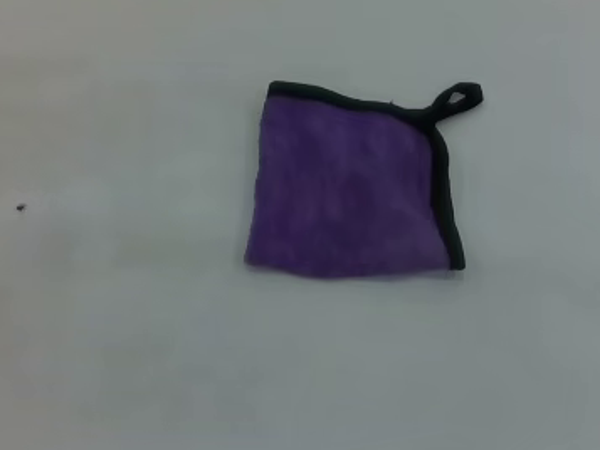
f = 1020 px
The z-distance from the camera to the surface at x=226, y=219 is 56.7 centimeters.
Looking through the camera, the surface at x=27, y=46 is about 64.1 centimeters away.
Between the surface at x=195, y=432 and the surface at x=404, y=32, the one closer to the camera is the surface at x=195, y=432.
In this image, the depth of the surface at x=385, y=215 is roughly 55.3 centimeters.
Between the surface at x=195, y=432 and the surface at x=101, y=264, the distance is 11.2 centimeters.
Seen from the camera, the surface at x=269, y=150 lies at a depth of 57.6 centimeters.
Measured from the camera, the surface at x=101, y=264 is 55.2 centimeters away.
